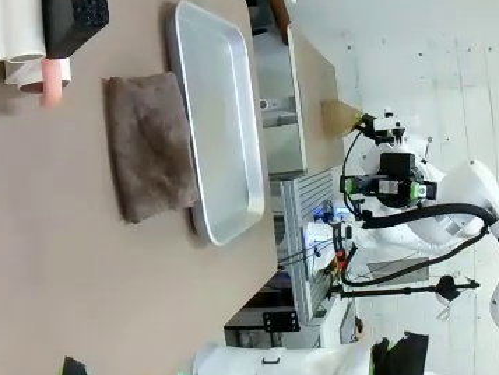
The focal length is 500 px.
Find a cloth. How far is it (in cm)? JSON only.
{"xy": [150, 139], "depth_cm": 57.2}
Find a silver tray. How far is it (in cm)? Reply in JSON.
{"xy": [208, 49], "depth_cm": 82.0}
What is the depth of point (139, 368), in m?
0.556
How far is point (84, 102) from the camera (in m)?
0.486
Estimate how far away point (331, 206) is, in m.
2.739
